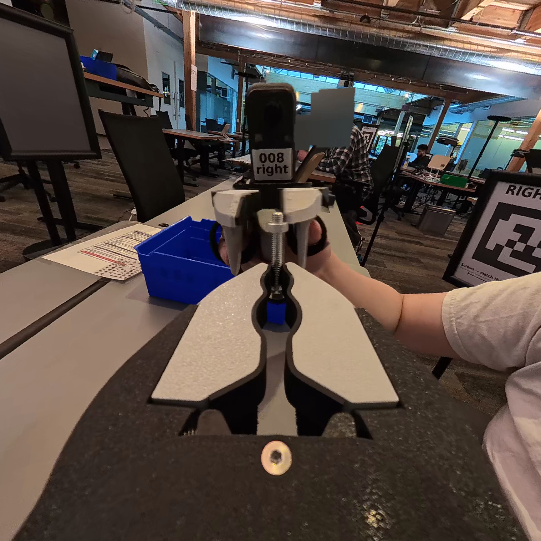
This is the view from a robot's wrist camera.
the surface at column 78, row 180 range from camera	3638 mm.
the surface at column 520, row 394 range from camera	280 mm.
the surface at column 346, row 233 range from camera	1116 mm.
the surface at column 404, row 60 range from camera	4821 mm.
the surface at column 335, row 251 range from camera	903 mm.
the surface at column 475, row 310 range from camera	312 mm.
